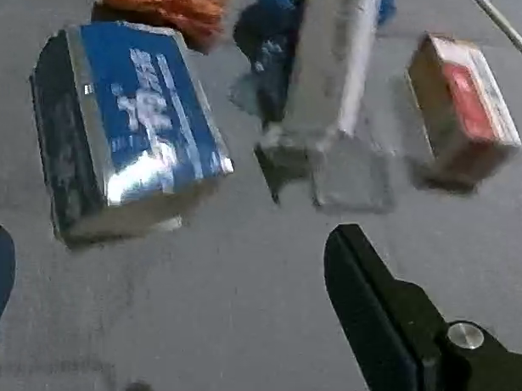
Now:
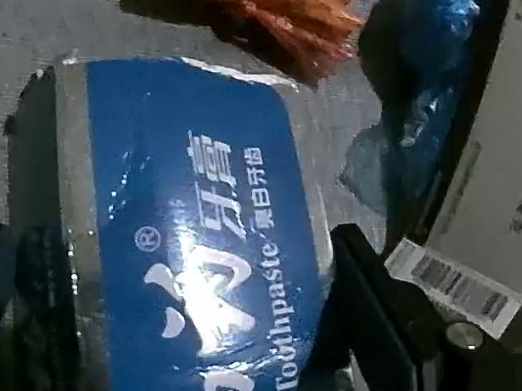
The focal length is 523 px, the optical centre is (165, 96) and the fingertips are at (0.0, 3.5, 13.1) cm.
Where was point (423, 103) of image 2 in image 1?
[267, 47]
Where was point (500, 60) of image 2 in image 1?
[306, 14]
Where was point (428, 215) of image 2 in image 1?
[281, 107]
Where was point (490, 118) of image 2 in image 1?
[305, 46]
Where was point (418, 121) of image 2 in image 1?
[264, 56]
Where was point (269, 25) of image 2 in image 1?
[175, 20]
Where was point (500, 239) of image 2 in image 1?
[319, 104]
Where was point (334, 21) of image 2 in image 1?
[210, 12]
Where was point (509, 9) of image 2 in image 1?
out of view
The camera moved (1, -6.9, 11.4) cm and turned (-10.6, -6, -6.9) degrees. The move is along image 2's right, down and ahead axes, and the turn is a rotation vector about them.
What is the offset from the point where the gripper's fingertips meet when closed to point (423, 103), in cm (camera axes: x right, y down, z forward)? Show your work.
In image 1: (267, 47)
Lens distortion: large, but it has little effect on this depth
Without the rotation = (267, 47) rotated by (10.6, 6, 6.9) degrees = (341, -39)
Disparity in y = -39 - 103 = -142 px
Pixels from centre = -39 - 96 = -135 px
Depth = (focal length * move down - pixels from centre * move ahead) / disparity = (523 * (-6.9) - (-135) * 11.4) / (-142) = (-3608.7 - (-1539)) / (-142) = -2069.7 / (-142) = 14.6 cm
Right of the camera: about 7.9 cm
Down from the camera: about 0.2 cm
From the fingertips = (right, down, depth) - fingertips = (7.9, 0.2, 14.6) - (0.0, 3.5, 13.1) = (7.9, -3.3, 1.5) cm
Between the fingers? no
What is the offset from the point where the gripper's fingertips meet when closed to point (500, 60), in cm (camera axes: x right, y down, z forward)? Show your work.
In image 1: (306, 14)
Lens distortion: large, but it has little effect on this depth
Without the rotation = (306, 14) rotated by (10.6, 6, 6.9) degrees = (391, -71)
Disparity in y = -71 - 60 = -131 px
Pixels from centre = -71 - 96 = -167 px
Depth = (focal length * move down - pixels from centre * move ahead) / disparity = (523 * (-6.9) - (-167) * 11.4) / (-131) = (-3608.7 - (-1903.8)) / (-131) = -1704.9 / (-131) = 13.0 cm
Right of the camera: about 9.8 cm
Down from the camera: about -1.1 cm
From the fingertips = (right, down, depth) - fingertips = (9.8, -1.1, 13.0) - (0.0, 3.5, 13.1) = (9.8, -4.6, -0.1) cm
Between the fingers? no
